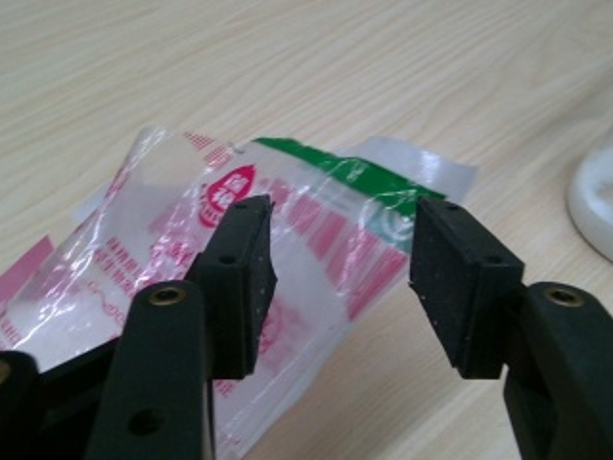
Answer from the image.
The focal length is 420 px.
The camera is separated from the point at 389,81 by 27.6 cm.
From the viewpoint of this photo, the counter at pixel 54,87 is 29.0 cm away.
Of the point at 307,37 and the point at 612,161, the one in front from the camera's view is the point at 612,161.
